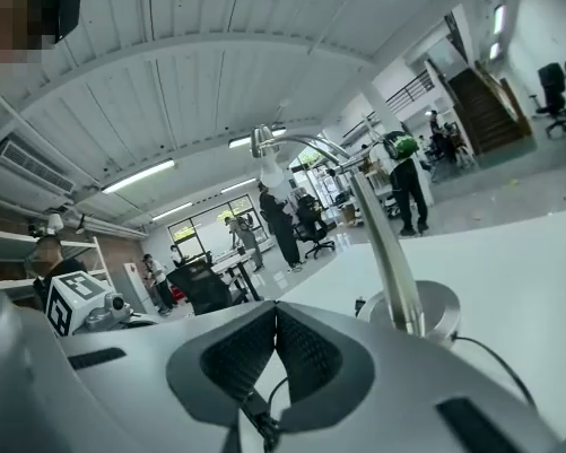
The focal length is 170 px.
Estimate depth: the lamp stem at (385, 240). Report lengths in centimeters. Just the number.
Answer:
19
How much is the distance from the lamp stem at (385, 240) to the spot at (327, 245)? Report lengths in centimeters. Just the number.
Answer:
309
Distance between the spot at (331, 253) and the spot at (325, 290) please
Report lengths in centimeters. Just the number.
Answer:
257
For the log: distance between the spot at (209, 339) and the spot at (244, 174)? Report lengths in centimeters. Just the number.
Answer:
455
Guess how far the spot at (209, 339) is from the lens. Report lengths in centimeters. Just the number.
Answer:
7
